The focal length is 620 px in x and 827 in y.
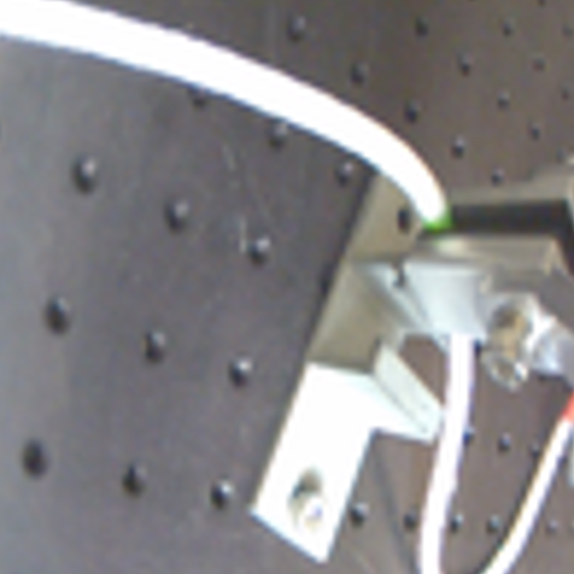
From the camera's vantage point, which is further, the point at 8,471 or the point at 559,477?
the point at 559,477

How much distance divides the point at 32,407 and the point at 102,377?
1.7 cm

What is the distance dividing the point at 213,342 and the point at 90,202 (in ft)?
0.13

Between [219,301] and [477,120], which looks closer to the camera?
[219,301]

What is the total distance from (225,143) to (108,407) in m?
0.06

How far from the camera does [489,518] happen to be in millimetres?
222

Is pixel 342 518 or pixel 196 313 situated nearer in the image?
pixel 196 313

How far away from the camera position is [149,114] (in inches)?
5.63

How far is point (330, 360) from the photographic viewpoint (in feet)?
0.53

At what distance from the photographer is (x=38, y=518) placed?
4.99 inches

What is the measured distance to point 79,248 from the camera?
13.3 centimetres

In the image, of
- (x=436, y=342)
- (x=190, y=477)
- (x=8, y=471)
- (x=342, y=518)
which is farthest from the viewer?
(x=436, y=342)

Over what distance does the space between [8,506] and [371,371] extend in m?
0.09

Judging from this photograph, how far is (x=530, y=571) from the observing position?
24.0 cm

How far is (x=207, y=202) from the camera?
0.501 feet

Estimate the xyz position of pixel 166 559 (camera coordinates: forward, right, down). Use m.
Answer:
(0.145, -0.029, 0.050)

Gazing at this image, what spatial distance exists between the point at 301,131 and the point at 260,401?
0.06 meters

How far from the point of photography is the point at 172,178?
0.15 m

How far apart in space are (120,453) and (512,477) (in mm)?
159

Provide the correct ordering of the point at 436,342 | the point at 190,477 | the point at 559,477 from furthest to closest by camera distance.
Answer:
the point at 559,477 > the point at 436,342 > the point at 190,477

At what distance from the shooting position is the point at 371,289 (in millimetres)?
181

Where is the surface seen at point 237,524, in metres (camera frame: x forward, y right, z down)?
(0.157, -0.013, 0.046)

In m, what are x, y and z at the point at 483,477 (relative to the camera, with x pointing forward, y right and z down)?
(0.219, 0.072, 0.053)
